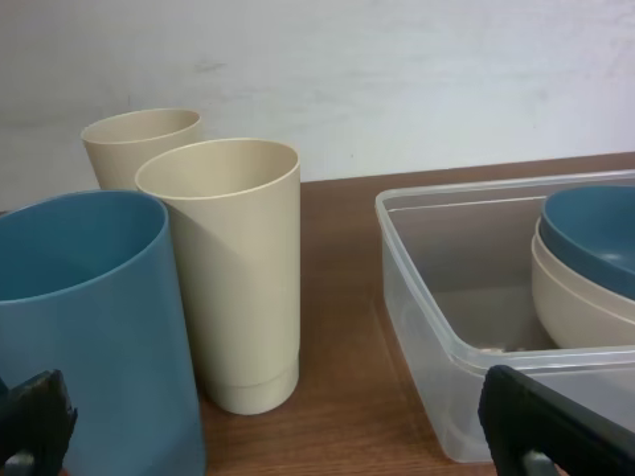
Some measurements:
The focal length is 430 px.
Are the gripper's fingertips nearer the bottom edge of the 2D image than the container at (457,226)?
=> Yes.
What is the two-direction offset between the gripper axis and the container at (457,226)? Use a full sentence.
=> The alignment correction needed for the container at (457,226) in the tool frame is 14.7 centimetres right and 7.7 centimetres down.
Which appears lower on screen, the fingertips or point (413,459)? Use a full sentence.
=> Point (413,459) is lower in the photo.
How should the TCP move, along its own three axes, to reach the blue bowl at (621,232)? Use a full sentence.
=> Measured from the fingertips in gripper coordinates, the blue bowl at (621,232) lies 27.8 centimetres right, 7.6 centimetres down and 24.5 centimetres forward.
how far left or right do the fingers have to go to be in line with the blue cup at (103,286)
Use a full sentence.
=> The horizontal offset in the image from the tool tip to the blue cup at (103,286) is 6.7 centimetres left.
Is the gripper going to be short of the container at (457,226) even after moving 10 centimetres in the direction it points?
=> yes
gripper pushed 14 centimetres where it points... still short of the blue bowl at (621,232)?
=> yes
